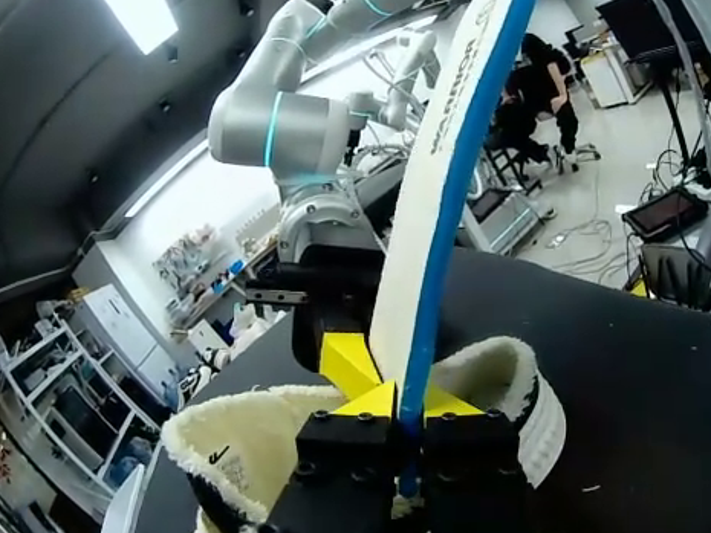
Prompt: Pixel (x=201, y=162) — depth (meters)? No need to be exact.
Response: Approximately 4.1 metres.

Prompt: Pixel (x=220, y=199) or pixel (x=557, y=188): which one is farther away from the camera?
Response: Pixel (x=220, y=199) sits farther back.

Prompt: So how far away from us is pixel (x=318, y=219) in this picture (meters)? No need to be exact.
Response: Roughly 0.3 metres.

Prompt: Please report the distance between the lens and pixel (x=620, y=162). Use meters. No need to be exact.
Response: Pixel (x=620, y=162) sits about 1.6 metres away.

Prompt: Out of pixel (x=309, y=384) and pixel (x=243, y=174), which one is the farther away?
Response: I think pixel (x=243, y=174).

